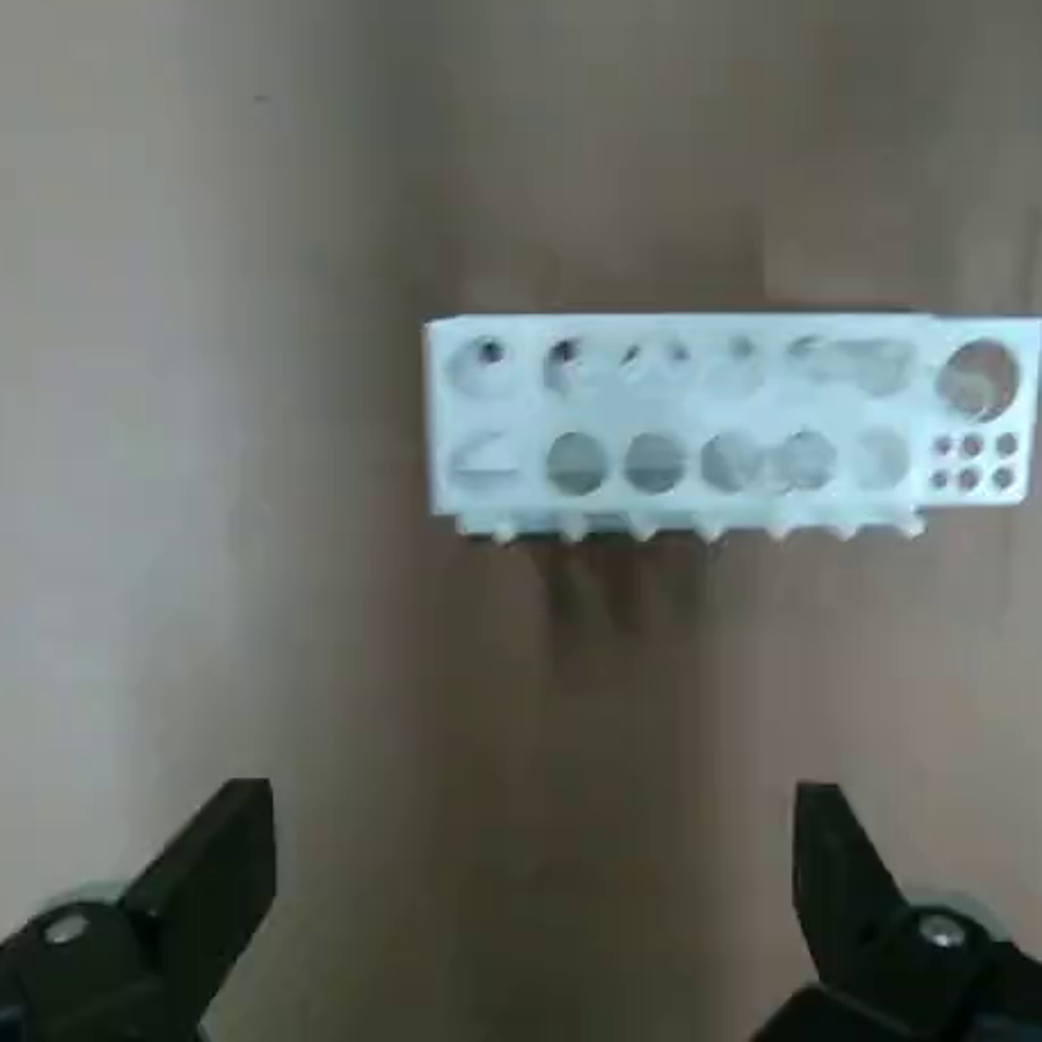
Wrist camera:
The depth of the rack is 312 millimetres.
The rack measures 79 millimetres across.
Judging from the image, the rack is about 222 millimetres long.
